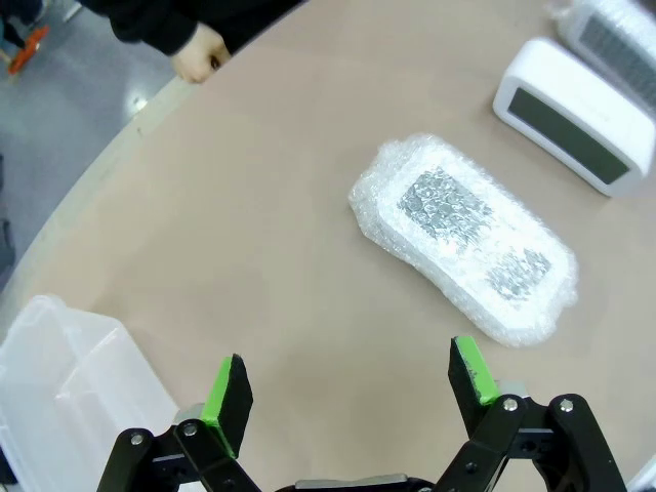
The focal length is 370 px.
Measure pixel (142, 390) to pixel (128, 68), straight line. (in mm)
1783 millimeters.
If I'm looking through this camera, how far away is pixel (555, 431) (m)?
0.082 meters.
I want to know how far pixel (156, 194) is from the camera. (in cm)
34.3 centimeters.
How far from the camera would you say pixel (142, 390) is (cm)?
26.8 centimeters.
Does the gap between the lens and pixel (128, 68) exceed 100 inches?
Nope.
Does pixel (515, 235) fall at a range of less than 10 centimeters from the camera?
Nope.
